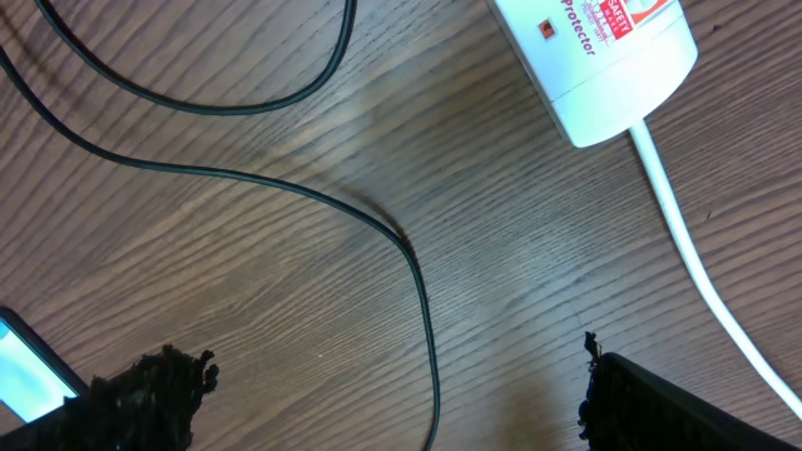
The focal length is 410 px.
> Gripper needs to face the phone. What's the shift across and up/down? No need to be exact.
Move the gripper 0.29 m to the left and 0.18 m down.
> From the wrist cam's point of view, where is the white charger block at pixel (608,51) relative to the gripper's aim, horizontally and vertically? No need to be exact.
Just 0.09 m to the right and 0.07 m up.
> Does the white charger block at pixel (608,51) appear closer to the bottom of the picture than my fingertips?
No.
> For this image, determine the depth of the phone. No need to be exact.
It's 0.32 m away.
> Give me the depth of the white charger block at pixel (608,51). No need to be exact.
I'd estimate 0.18 m.
